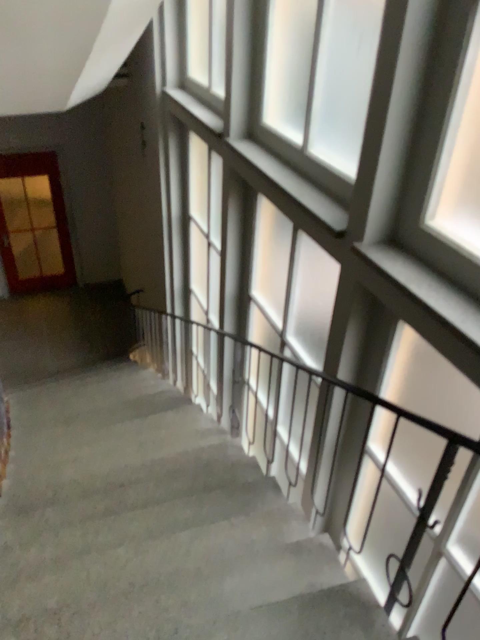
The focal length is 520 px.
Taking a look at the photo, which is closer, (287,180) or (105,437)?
(287,180)

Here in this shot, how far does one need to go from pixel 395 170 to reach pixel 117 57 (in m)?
2.79

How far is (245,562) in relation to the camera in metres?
2.34

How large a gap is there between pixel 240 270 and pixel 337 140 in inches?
67.3

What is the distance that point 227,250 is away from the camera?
424cm

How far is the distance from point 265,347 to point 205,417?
1019 mm

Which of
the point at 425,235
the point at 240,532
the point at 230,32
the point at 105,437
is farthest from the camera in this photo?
the point at 105,437

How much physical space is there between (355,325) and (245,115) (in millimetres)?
1742

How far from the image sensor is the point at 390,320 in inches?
95.6

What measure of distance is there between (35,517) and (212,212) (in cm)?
280

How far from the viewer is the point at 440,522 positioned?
2.05 meters

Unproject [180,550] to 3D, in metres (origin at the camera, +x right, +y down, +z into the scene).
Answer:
(-0.28, 1.12, 2.47)

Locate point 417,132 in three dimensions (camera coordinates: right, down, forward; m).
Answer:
(0.69, -0.70, 2.02)

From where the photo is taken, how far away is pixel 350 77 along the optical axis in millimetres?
2277

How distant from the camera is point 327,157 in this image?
2.67 metres

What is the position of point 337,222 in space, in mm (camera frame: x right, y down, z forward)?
(470, -432, 2494)

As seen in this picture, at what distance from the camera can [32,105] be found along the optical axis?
14.7 feet

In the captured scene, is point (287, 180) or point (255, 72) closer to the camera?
point (287, 180)

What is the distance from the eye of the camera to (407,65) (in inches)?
74.6

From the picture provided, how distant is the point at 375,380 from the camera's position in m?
2.67

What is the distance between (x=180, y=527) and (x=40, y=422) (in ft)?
8.80

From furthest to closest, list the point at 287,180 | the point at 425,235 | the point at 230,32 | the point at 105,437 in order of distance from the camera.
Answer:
the point at 105,437 → the point at 230,32 → the point at 287,180 → the point at 425,235
